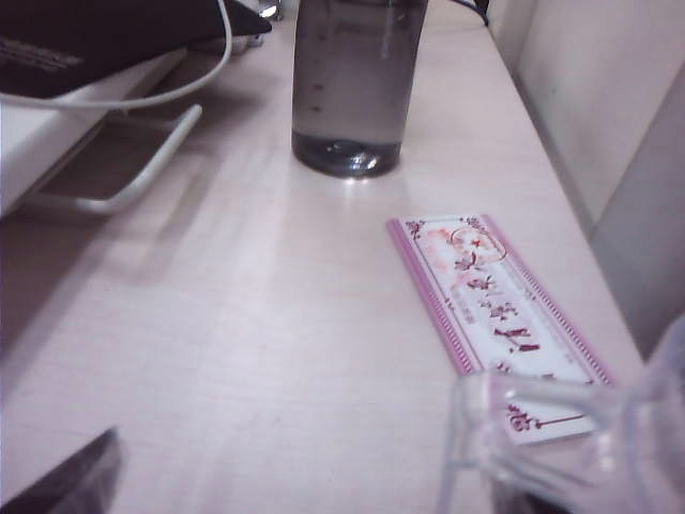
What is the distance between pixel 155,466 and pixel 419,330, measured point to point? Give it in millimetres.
110 mm
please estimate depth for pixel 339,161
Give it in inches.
11.5 in
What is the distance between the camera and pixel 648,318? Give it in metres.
0.359 m
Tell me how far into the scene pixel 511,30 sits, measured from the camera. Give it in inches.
21.8 in
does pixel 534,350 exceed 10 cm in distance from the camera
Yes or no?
Yes
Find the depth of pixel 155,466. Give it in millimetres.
151 mm
